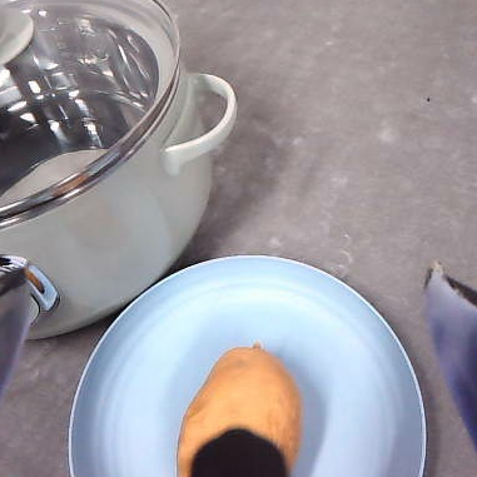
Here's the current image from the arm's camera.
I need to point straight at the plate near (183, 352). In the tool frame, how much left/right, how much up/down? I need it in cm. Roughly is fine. The gripper should go 3cm left and 17cm down.
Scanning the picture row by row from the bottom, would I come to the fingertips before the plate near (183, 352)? No.
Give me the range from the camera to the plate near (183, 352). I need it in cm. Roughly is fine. I'd estimate 37cm.
